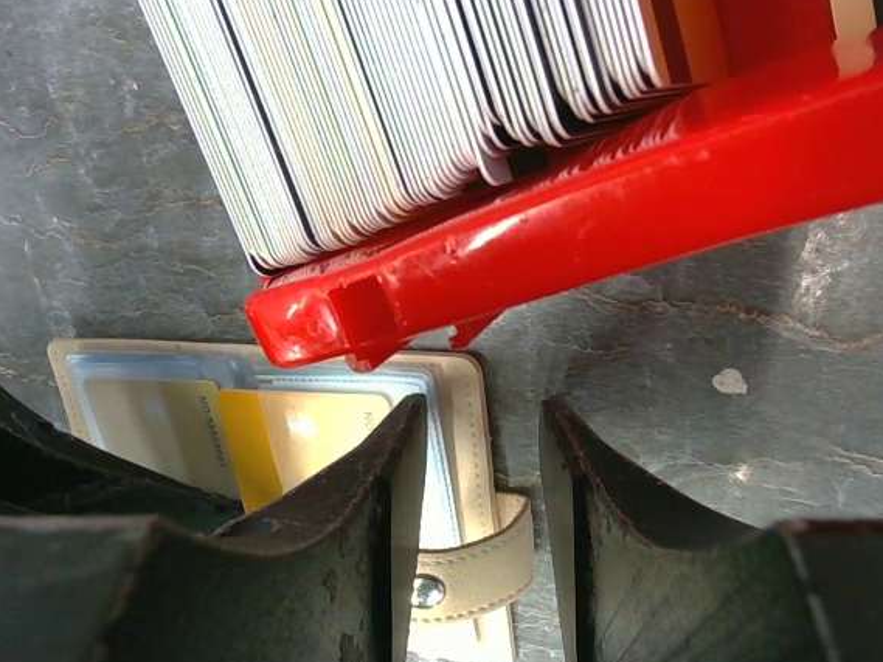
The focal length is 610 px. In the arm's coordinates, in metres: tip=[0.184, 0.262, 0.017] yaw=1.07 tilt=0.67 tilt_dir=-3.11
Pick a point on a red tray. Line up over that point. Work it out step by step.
Red tray: pixel (649, 199)
Going straight down, the gripper lands at: (495, 397)
Gap right in the picture ≈ 0.045 m
Gap up in the picture ≈ 0.060 m
Picture right, in the arm's axes = (cos(yaw), sin(yaw)) = (cos(1.07), sin(1.07)) = (0.480, 0.877)
Picture up, in the arm's axes = (-sin(yaw), cos(yaw)) = (-0.877, 0.480)
Move = gap right × picture right + gap up × picture up = 0.045 × (0.480, 0.877) + 0.060 × (-0.877, 0.480) = (-0.031, 0.068) m
Target = tip + move = (0.184, 0.262) + (-0.031, 0.068) = (0.153, 0.330) m
Distance to move = √((-0.031)² + 0.068²) = 0.075 m
Lined up already (within 0.02 m)? 0.075 ≥ 0.02, so no
